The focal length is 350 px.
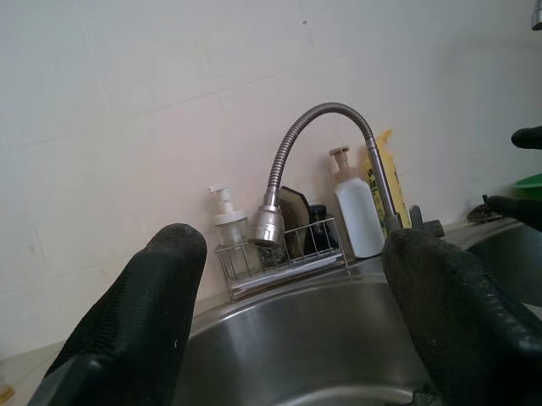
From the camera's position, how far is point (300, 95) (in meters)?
0.61

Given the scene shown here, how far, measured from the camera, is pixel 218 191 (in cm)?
58.6

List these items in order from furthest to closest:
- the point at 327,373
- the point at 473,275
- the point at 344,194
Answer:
the point at 344,194, the point at 327,373, the point at 473,275

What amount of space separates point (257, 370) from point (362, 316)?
0.16 metres

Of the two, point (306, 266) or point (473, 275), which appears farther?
point (306, 266)

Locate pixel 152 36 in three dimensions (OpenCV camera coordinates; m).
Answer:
(-0.207, -0.294, 0.593)

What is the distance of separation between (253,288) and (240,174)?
0.649 ft

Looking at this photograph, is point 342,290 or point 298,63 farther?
point 298,63

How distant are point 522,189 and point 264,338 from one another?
539 mm

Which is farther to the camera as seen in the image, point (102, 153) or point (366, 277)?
point (102, 153)

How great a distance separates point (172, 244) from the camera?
8.3 centimetres

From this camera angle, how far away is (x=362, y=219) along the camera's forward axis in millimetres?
557

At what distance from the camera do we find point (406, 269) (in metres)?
0.09

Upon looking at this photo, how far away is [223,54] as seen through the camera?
603 mm

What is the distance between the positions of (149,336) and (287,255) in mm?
500

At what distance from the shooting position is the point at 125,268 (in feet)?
0.24

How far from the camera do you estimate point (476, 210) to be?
2.048ft

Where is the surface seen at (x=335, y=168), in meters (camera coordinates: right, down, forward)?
(0.113, -0.066, 0.613)

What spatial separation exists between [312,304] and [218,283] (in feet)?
0.63

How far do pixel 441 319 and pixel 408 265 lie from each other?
0.052 feet

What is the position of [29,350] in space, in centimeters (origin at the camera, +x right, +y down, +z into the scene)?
(-42.3, 25.2, 59.9)

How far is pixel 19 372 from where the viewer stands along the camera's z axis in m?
0.51

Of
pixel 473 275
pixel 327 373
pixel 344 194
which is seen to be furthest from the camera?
pixel 344 194
